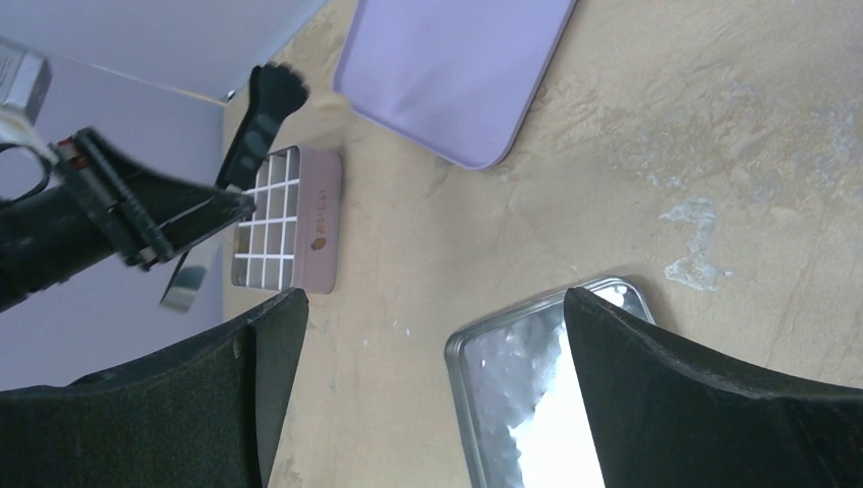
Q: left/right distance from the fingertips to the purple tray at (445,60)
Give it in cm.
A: Right: 0.7cm.
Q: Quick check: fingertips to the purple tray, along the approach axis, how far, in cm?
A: 34.4cm.
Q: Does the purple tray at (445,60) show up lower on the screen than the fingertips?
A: No.
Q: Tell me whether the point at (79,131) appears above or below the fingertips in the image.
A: Above.
